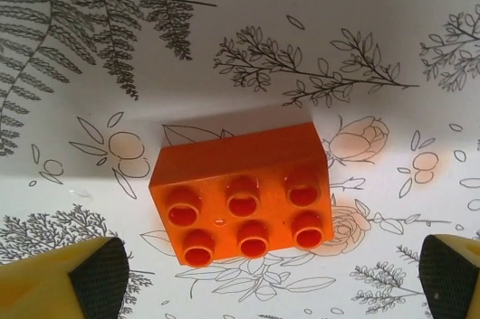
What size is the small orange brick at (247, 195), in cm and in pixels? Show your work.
Real span ≈ 4.6 cm
Endpoints: (159, 211), (328, 182)
Apparent span = sqrt((328 - 159)^2 + (211 - 182)^2) = 171 px
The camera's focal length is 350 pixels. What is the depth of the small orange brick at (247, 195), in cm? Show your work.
Depth = focal length * real span / apparent span = 350 * 4.6 / 171 = 9.4 cm
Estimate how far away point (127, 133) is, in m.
0.10
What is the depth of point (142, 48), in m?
0.09
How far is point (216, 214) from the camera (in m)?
0.10
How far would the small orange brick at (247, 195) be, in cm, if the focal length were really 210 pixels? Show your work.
Depth = focal length * real span / apparent span = 210 * 4.6 / 171 = 5.6 cm
